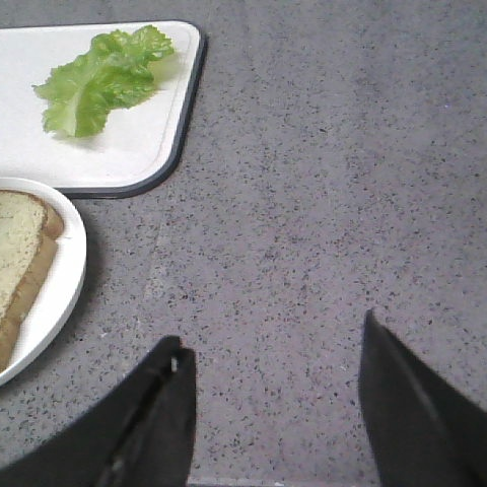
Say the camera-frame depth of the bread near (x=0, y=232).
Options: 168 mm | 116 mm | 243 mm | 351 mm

351 mm

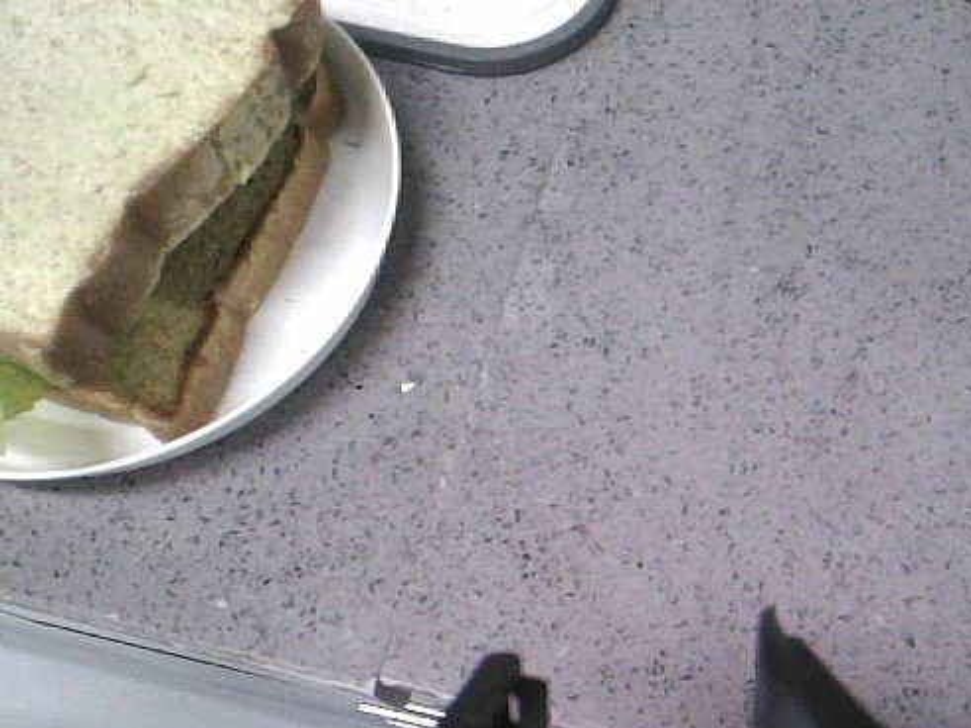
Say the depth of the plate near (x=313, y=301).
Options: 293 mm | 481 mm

293 mm

